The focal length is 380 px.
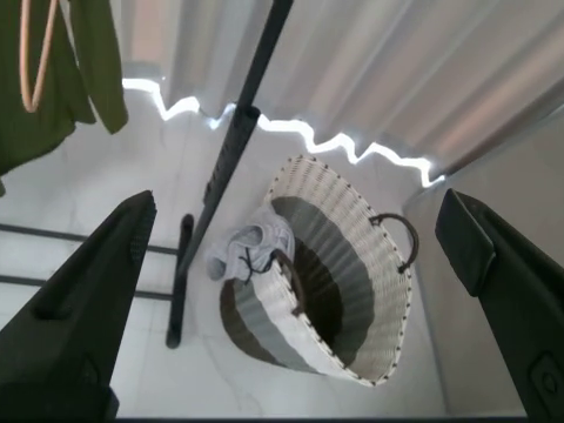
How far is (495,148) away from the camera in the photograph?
1.312 metres

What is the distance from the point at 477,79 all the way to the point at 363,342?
95.4 centimetres

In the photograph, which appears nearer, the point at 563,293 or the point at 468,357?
the point at 563,293

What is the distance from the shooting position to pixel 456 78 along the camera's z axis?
128.3cm

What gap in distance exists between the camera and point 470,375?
1.202 meters

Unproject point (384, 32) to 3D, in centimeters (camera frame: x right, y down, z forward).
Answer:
(30.4, -53.5, 114.8)

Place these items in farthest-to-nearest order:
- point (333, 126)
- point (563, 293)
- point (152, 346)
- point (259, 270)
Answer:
1. point (333, 126)
2. point (152, 346)
3. point (259, 270)
4. point (563, 293)

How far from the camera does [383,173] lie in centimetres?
164.2

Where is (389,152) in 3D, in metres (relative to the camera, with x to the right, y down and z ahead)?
(0.453, -0.253, 1.643)

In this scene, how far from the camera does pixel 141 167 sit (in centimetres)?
126.2

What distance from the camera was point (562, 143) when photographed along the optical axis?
110.9 centimetres

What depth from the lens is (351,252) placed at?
1.042 meters

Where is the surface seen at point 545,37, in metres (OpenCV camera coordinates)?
(0.776, -0.514, 1.145)

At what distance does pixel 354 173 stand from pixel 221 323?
82.0 centimetres

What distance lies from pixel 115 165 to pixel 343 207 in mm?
756

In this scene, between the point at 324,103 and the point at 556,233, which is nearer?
the point at 556,233

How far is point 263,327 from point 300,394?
1.137 ft

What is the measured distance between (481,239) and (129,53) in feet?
4.543

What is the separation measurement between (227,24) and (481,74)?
832 mm

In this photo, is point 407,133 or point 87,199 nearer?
point 87,199

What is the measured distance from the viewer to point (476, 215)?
170 millimetres

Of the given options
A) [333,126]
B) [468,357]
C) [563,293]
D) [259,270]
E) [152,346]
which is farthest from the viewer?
[333,126]

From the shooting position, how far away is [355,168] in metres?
1.600
